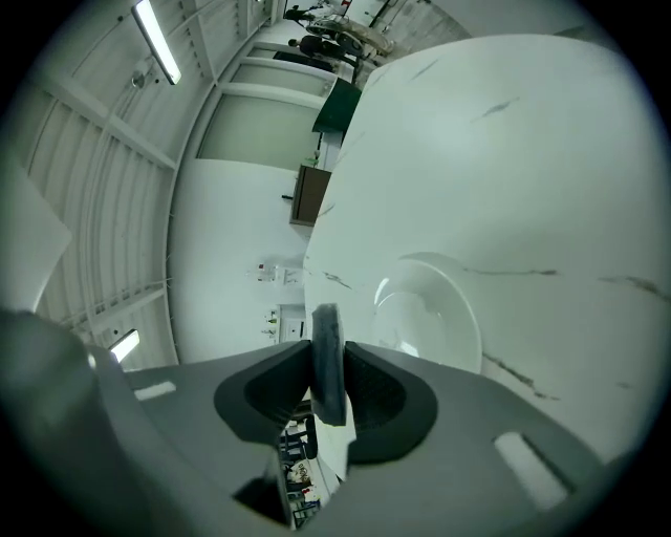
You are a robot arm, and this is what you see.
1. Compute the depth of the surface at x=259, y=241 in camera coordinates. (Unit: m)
Roughly 2.499 m from the viewpoint.
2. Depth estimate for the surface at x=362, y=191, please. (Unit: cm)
Estimated at 27.7 cm.
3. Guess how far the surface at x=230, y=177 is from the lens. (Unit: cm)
Depth: 216.9 cm.
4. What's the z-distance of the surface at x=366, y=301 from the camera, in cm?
Estimated at 23.5 cm.
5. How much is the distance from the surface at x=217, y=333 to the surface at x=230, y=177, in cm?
Looks like 276.3 cm.
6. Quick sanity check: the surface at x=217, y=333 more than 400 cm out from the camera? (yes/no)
no
